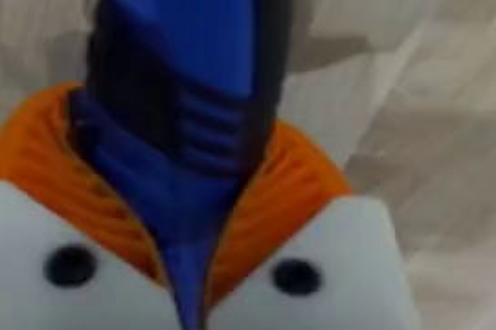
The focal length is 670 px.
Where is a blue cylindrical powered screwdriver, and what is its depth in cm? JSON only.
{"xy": [175, 83], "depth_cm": 15.6}
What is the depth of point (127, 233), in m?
0.160
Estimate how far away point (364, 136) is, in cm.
24.0
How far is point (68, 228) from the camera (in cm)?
15.1
